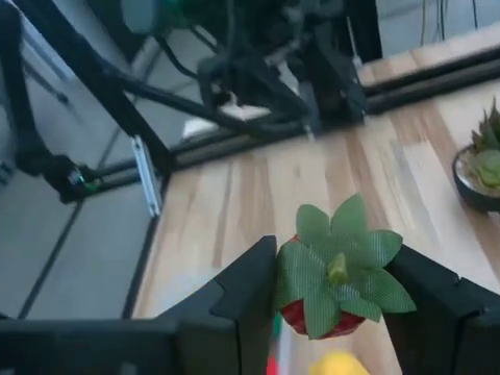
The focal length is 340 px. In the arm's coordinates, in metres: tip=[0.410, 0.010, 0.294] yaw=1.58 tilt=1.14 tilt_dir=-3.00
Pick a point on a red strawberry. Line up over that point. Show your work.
Red strawberry: at (329, 280)
Where the gripper would land: (325, 247)
Offset right in the picture ≈ 0.004 m
Offset up in the picture ≈ -0.020 m
Picture right, in the arm's axes = (cos(yaw), sin(yaw)) = (cos(1.58), sin(1.58)) = (-0.009, 1.000)
Picture up, in the arm's axes = (-sin(yaw), cos(yaw)) = (-1.000, -0.009)
Move = offset right · picture right + offset up · picture up = 0.004 · (-0.009, 1.000) + (-0.020) · (-1.000, -0.009) = (0.020, 0.004) m
Target = tip + move = (0.410, 0.010) + (0.020, 0.004) = (0.430, 0.014) m
Distance to move = √(0.020² + 0.004²) = 0.02040 m
Lined up before the move (within 0.02 m)? 0.02040 ≥ 0.02, so no
